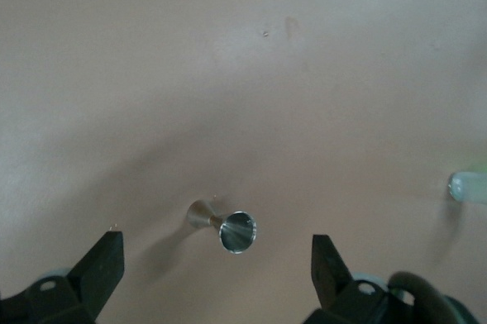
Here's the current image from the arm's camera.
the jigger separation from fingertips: 23.0 cm
